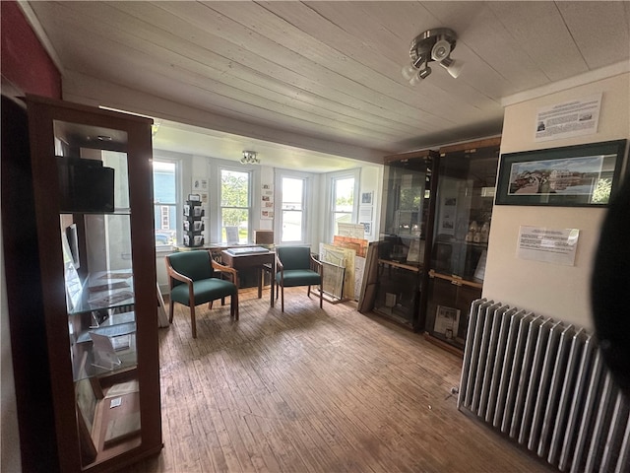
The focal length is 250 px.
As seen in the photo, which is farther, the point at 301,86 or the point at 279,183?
the point at 279,183

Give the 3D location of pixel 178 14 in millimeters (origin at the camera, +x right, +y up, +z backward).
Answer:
(-565, 920, -1020)

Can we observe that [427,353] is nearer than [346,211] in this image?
Yes

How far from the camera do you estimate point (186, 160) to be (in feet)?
12.7

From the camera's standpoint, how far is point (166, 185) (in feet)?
12.6

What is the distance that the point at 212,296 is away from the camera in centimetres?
263

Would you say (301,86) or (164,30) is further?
(301,86)

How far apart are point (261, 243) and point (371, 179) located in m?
2.18

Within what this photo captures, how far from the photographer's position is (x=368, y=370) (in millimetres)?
2100

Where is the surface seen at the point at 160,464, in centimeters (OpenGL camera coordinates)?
(-81, -119, -129)

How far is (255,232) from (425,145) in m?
2.96

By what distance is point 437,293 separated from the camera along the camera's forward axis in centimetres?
268

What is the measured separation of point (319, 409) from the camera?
167 cm

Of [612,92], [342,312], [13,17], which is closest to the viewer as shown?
[13,17]

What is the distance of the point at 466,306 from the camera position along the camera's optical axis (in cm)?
252

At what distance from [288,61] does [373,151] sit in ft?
7.00

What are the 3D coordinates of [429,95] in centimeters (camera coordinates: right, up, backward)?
(77, 95, -165)

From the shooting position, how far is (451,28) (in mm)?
1025

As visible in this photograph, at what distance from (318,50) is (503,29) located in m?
0.79

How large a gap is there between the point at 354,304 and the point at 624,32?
326 cm

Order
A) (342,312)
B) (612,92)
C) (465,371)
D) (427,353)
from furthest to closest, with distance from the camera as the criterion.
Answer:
1. (342,312)
2. (427,353)
3. (465,371)
4. (612,92)

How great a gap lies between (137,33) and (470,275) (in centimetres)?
297

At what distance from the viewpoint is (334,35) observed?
1106mm
